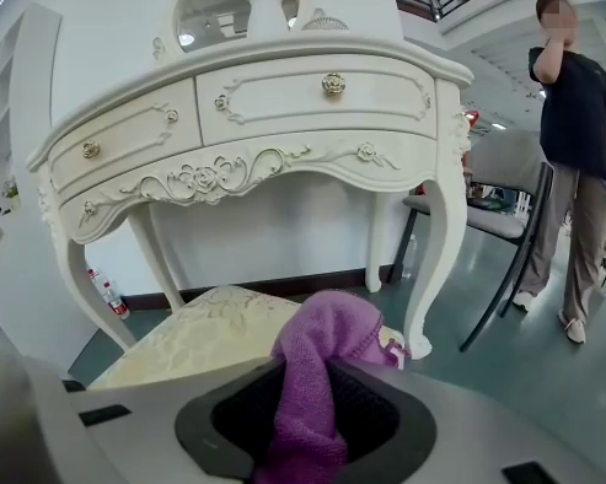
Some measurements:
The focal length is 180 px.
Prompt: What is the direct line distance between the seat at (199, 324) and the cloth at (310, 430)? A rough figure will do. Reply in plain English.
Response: ~14 centimetres

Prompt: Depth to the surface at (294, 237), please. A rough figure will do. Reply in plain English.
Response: It's roughly 77 centimetres from the lens.

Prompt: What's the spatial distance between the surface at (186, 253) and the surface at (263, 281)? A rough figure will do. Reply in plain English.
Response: Looks like 37 centimetres.

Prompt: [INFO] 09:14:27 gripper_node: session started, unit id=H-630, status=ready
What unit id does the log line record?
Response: The log line records the unit id H-630.

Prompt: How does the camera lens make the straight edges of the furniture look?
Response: Curved, with wide-angle distortion

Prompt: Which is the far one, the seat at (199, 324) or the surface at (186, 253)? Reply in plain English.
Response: I think the surface at (186, 253).

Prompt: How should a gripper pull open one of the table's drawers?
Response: Grip the drawer's ornate knob firmly and pull it straight out slowly.

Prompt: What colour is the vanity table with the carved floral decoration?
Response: Cream or off-white

